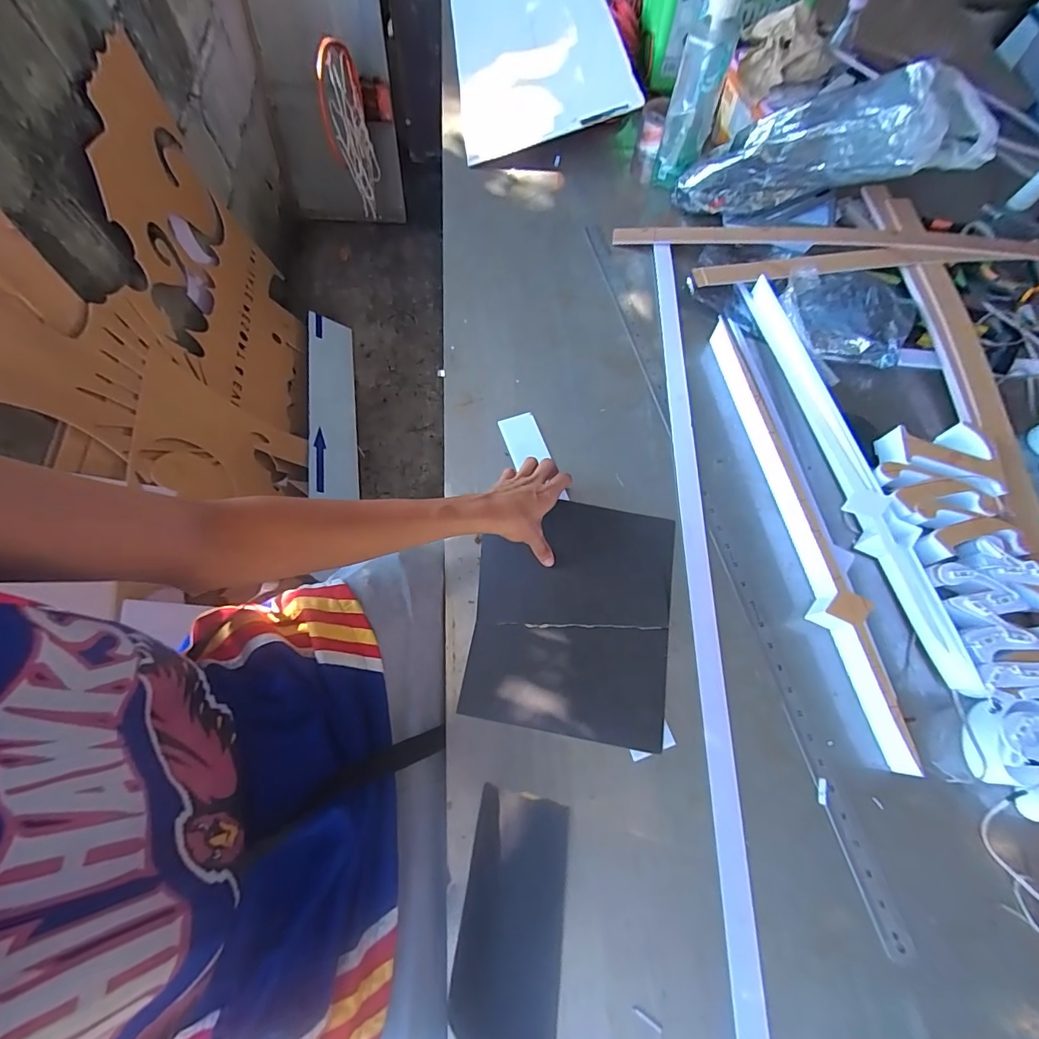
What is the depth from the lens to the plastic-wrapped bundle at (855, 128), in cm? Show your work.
Opposite edges: (674, 189), (998, 123)
Physical span parallel to the image plane ≈ 50.5 cm
Span in pixels = √((998 − 674)² + (189 − 123)²) = 331 px
Focal length ≈ 460 px
Distance from the camera = focal length × physical span / span in pixels = 460 × 50.5 / 331 = 70.2 cm
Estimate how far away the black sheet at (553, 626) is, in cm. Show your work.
Opposite edges: (565, 501), (565, 736)
Physical span parallel to the image plane ≈ 28.4 cm
Span in pixels = 736 − 501 = 235 px
Distance from the camera = focal length × physical span / span in pixels = 460 × 28.4 / 235 = 55.6 cm
